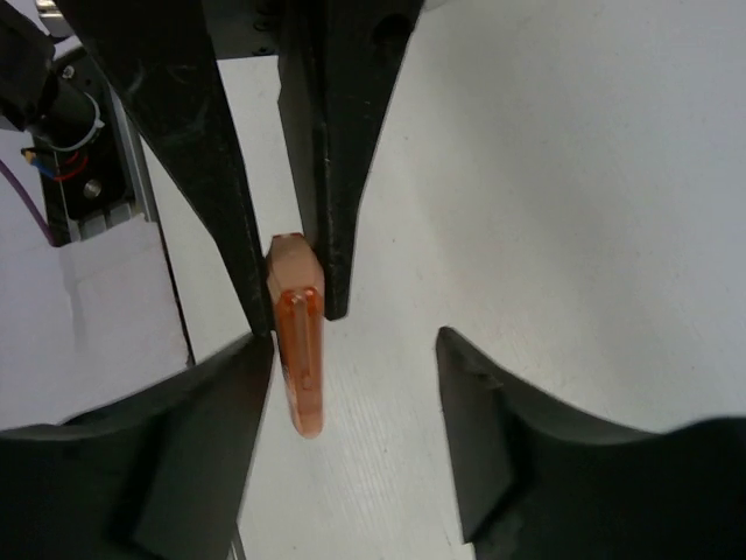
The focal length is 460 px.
Euclidean distance to the orange marker @ x=296, y=274 from fingertips - 1.7in
